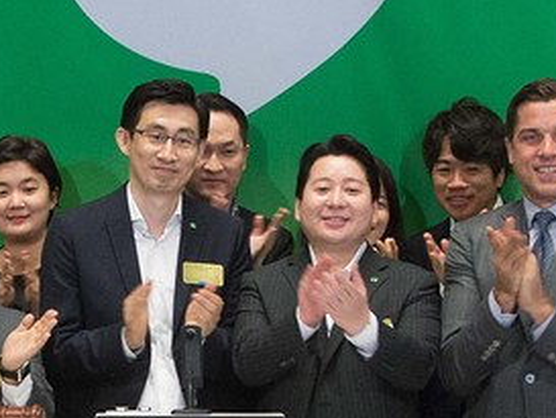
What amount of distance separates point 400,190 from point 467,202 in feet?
2.09

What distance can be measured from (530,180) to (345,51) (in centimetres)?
144

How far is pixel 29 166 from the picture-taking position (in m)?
5.07

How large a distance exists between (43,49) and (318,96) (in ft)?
2.96

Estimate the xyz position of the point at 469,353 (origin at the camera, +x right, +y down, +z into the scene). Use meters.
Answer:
(0.45, 0.34, 4.22)

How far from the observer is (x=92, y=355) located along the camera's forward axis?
435 cm

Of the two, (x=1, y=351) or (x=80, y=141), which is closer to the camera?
(x=1, y=351)

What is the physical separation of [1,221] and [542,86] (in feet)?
5.22

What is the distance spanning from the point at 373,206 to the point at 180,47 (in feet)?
4.83

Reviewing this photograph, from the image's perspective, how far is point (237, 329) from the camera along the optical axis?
173 inches

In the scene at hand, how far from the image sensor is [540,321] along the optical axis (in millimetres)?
4164

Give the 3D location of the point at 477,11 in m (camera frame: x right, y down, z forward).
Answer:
(0.64, -0.63, 5.77)

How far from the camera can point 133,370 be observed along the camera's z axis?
4.43 meters

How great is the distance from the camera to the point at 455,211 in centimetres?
524

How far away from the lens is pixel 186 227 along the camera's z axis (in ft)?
15.2

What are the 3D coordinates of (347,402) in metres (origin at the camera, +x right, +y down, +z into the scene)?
(0.17, 0.47, 4.32)

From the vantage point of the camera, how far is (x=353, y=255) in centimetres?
444

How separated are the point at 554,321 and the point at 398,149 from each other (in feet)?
5.69

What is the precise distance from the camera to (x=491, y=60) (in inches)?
227

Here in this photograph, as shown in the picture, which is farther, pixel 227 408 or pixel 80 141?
pixel 80 141
